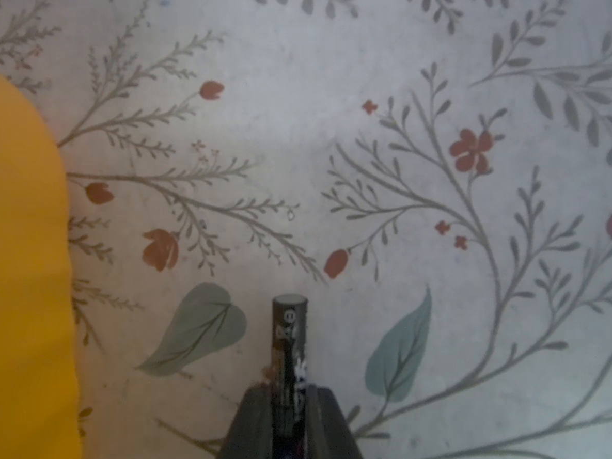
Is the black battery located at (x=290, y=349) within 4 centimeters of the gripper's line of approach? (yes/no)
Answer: Yes
